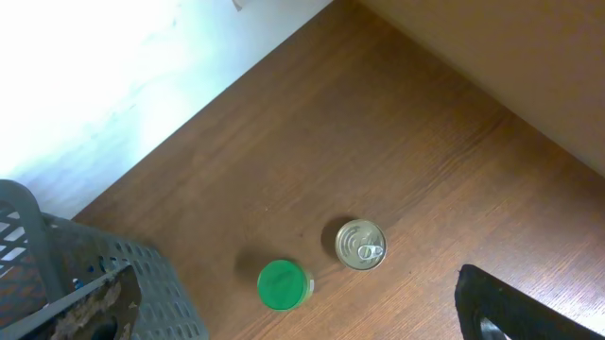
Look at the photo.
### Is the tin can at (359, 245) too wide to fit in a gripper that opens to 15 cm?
No

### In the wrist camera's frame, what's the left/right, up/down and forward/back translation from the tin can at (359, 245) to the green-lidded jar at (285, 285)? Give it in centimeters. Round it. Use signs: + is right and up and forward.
[-11, -4, -4]

